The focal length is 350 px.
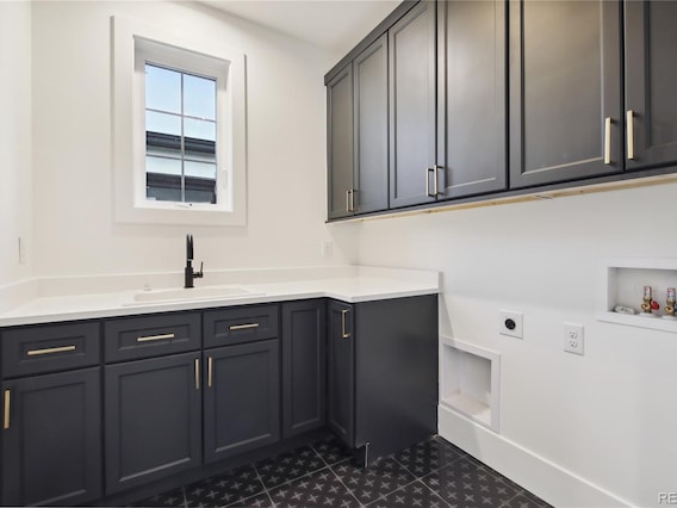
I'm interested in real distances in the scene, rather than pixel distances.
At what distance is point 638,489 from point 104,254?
2.67m

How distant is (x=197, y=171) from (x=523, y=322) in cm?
213

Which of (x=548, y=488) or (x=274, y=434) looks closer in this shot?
(x=548, y=488)

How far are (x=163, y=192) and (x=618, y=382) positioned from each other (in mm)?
2521

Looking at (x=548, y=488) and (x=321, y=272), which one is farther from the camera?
(x=321, y=272)

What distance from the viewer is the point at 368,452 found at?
1826 mm

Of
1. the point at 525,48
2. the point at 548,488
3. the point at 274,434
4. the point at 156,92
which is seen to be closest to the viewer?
the point at 525,48

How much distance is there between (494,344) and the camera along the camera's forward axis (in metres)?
1.79

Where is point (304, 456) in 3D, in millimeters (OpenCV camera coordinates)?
(-182, 1109, 1920)

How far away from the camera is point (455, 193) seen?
5.14 feet

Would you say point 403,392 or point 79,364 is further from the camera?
point 403,392

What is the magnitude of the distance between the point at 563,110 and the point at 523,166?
0.22 meters

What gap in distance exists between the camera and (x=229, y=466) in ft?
5.90

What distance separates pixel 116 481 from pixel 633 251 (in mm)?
2269

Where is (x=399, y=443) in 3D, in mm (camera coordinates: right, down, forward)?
(349, 1061, 1939)

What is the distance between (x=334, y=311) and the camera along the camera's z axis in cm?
194

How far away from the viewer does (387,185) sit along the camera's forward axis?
6.58 feet

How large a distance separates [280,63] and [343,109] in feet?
1.87

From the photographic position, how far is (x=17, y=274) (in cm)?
162

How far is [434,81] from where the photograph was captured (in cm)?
167

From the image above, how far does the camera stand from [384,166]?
203 cm

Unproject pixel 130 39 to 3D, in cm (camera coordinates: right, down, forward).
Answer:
(-116, -120, 201)

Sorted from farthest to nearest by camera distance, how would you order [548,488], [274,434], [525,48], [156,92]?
[156,92]
[274,434]
[548,488]
[525,48]
